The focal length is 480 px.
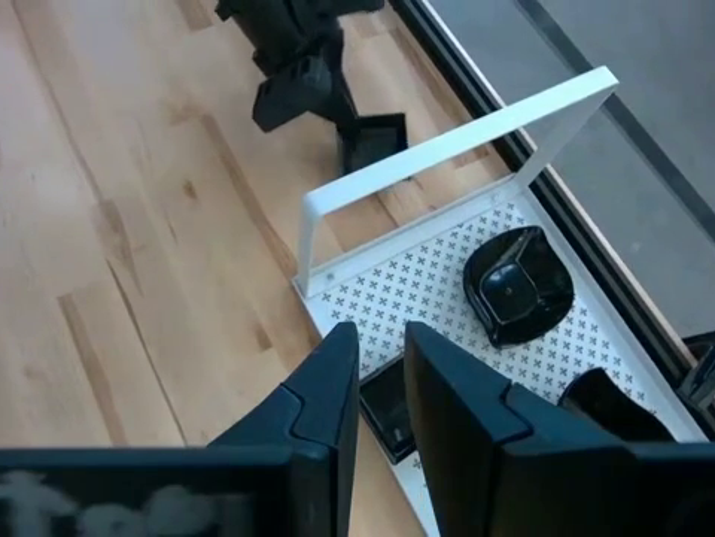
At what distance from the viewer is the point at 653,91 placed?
67.77 inches

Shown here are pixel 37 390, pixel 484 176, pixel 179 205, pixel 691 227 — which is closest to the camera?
pixel 37 390

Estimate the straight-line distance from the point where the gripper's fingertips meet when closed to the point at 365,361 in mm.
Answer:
276

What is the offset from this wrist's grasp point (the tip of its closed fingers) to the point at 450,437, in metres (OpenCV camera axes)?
(0.007, 0.009, -0.032)

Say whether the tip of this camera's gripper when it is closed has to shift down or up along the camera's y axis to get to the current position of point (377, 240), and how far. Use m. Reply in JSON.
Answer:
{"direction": "up", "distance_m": 0.041}

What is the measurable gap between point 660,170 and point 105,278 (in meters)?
1.740

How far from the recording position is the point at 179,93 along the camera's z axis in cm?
44.8

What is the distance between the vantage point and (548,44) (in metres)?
1.748

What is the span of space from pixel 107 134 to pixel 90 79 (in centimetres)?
6.5

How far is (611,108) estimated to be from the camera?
167.4 cm

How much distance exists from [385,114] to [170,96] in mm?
200

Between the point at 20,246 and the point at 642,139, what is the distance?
180.8 centimetres

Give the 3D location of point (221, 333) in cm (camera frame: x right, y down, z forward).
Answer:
(-10.6, 5.0, 37.6)

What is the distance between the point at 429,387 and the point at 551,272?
13.59 inches

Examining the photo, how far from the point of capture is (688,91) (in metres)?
1.742

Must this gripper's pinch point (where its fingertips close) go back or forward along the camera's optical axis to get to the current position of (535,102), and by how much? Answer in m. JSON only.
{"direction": "forward", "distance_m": 0.188}

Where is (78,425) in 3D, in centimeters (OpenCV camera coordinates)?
(-19.9, 11.2, 34.0)

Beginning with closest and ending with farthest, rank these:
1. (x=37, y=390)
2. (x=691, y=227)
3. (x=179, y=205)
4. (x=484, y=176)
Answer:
(x=37, y=390)
(x=179, y=205)
(x=484, y=176)
(x=691, y=227)

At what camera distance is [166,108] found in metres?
0.440

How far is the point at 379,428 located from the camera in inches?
13.92

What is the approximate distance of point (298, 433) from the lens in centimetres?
6.1

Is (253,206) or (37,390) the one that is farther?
(253,206)

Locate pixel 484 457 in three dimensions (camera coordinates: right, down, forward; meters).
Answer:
(0.017, 0.025, 0.064)

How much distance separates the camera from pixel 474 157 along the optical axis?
0.466m

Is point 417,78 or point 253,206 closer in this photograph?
point 253,206

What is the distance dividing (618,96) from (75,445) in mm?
1900

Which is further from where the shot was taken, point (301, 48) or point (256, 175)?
point (256, 175)
